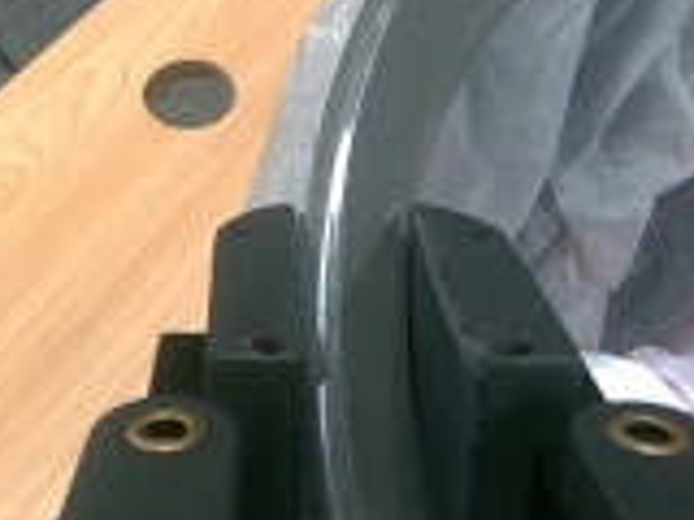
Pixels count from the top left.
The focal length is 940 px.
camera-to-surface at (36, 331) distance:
416 mm
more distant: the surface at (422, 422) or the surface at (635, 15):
The surface at (635, 15)
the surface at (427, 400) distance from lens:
90 mm
